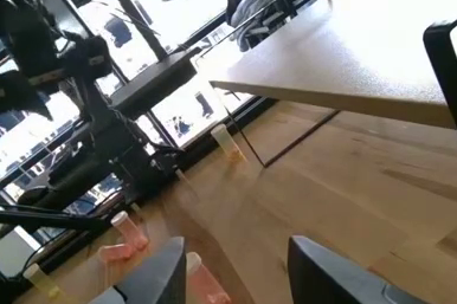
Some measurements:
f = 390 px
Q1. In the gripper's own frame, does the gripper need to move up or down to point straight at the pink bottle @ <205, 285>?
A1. down

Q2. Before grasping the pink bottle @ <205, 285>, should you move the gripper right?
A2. nope

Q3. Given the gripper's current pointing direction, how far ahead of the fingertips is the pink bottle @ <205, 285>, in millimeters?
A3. 255 millimeters

